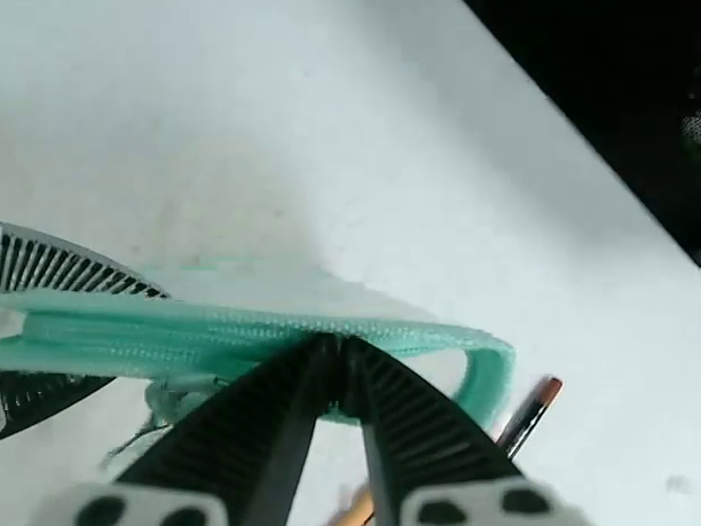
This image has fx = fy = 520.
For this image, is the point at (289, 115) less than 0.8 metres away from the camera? yes
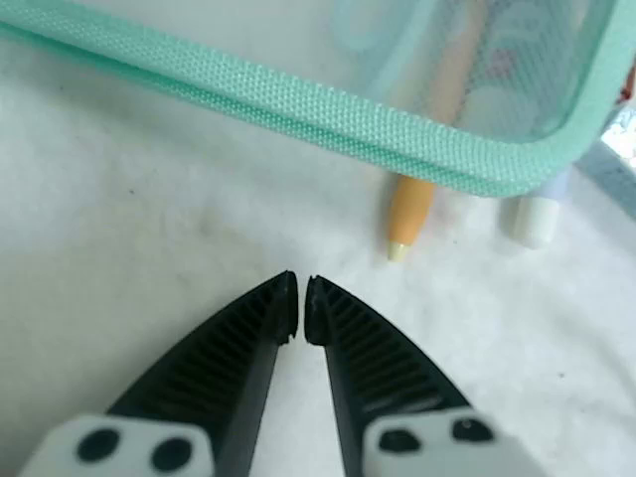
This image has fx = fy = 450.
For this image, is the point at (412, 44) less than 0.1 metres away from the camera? no
